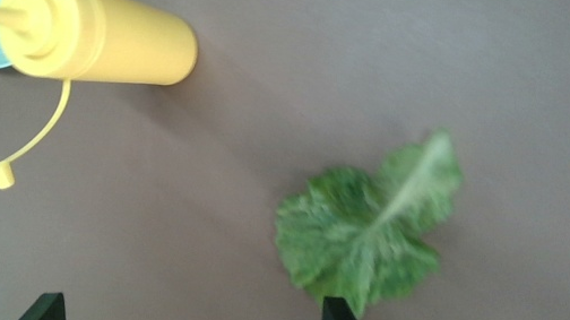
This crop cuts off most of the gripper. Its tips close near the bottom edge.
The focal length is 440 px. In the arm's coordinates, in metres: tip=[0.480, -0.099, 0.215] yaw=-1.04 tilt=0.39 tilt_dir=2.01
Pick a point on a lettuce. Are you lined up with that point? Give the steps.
Lettuce: pixel (351, 244)
Going straight down, the gripper lands at: (306, 201)
Gap right in the picture: about 0.036 m
Gap up in the picture: about -0.034 m
Picture right, in the arm's axes = (cos(yaw), sin(yaw)) = (cos(-1.04), sin(-1.04)) = (0.506, -0.862)
Picture up, in the arm's axes = (-sin(yaw), cos(yaw)) = (0.862, 0.506)
Move = gap right * picture right + gap up * picture up = 0.036 * (0.506, -0.862) + (-0.034) * (0.862, 0.506) = (-0.011, -0.048) m
Goal = tip + move = (0.480, -0.099) + (-0.011, -0.048) = (0.469, -0.147) m
Distance to move = sqrt((-0.011)^2 + (-0.048)^2) = 0.049 m
Lined up (within 0.02 m)? 0.049 >= 0.02, so no
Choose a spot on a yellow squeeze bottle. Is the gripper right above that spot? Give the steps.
Yellow squeeze bottle: pixel (67, 29)
Going straight down, the gripper lands at: (306, 201)
Gap right in the picture: about -0.107 m
Gap up in the picture: about 0.120 m
Picture right, in the arm's axes = (cos(yaw), sin(yaw)) = (cos(-1.04), sin(-1.04)) = (0.506, -0.862)
Picture up, in the arm's axes = (-sin(yaw), cos(yaw)) = (0.862, 0.506)
Move = gap right * picture right + gap up * picture up = -0.107 * (0.506, -0.862) + 0.120 * (0.862, 0.506) = (0.049, 0.153) m
Goal = tip + move = (0.480, -0.099) + (0.049, 0.153) = (0.529, 0.054) m
Distance to move = sqrt(0.049^2 + 0.153^2) = 0.161 m
Lined up (within 0.02 m)? 0.161 >= 0.02, so no
